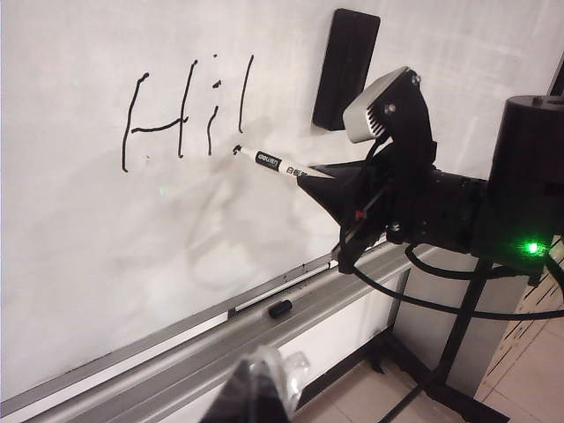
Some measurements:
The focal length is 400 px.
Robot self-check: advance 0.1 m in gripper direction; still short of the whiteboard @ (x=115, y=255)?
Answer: yes
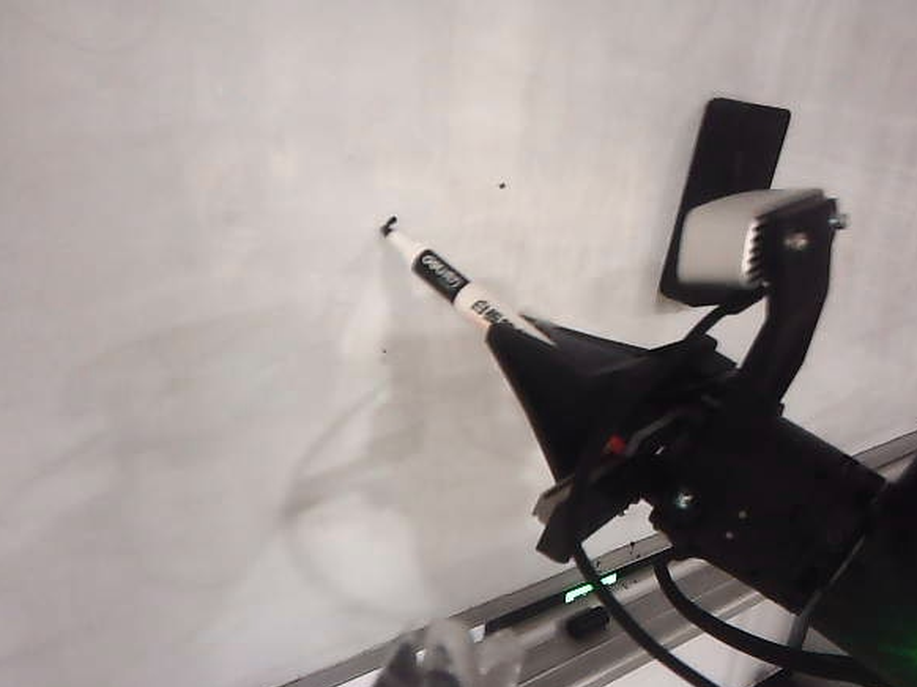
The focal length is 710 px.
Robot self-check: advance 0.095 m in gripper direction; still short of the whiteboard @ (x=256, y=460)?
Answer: yes
